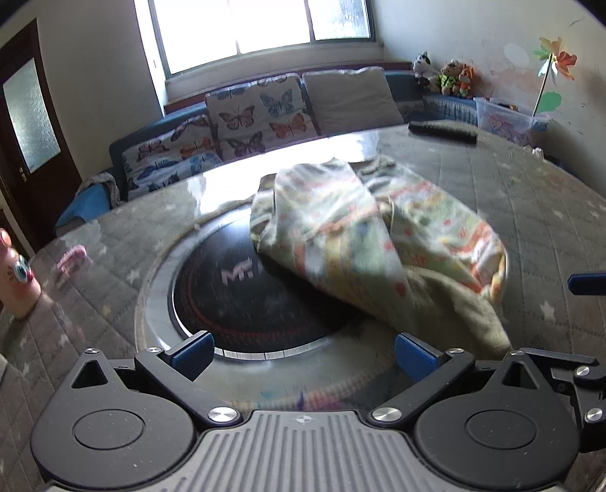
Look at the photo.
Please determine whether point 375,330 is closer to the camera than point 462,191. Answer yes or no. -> yes
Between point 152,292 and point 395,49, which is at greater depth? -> point 395,49
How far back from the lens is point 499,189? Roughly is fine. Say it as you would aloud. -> thirty-four centimetres
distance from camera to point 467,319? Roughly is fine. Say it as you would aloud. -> fourteen centimetres
